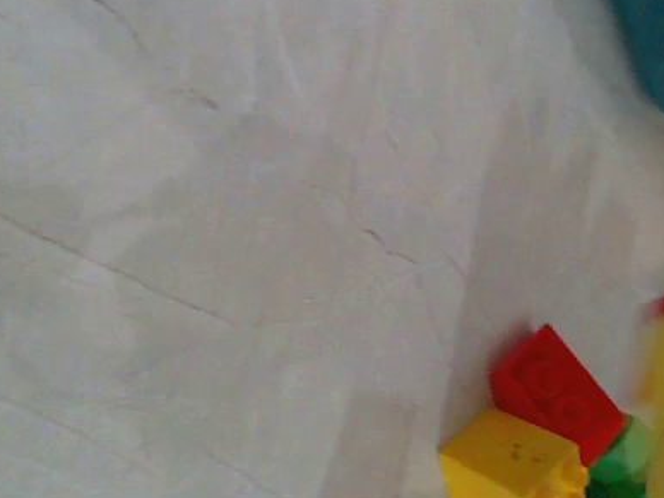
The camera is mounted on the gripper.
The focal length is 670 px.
**Question:** Were the yellow brick at (515,476) exchanged with an item placed at the very middle of the picture, in which direction, left or right, would the item be carried?
**Answer:** Right

**Question:** Scanning the photo bottom row first and moving up, which gets encountered earlier, the red block at (543,385) or the yellow brick at (515,476)?
**Answer:** The yellow brick

